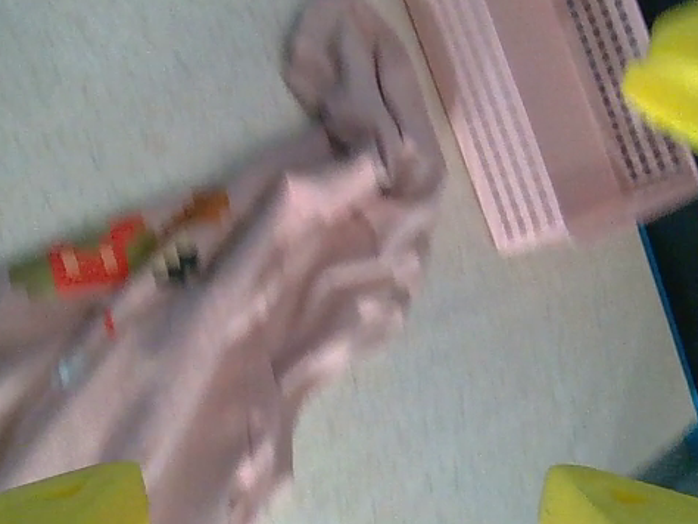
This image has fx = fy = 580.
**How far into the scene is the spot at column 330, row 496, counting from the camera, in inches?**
Close to 15.1 in.

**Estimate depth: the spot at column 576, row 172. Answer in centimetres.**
It's about 62.3 cm away.

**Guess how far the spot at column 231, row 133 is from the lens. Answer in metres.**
Estimated at 0.404 m.

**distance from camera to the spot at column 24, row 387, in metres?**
It's 0.286 m away.

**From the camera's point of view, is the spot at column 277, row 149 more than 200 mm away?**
Yes.

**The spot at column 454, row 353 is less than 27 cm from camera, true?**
No.

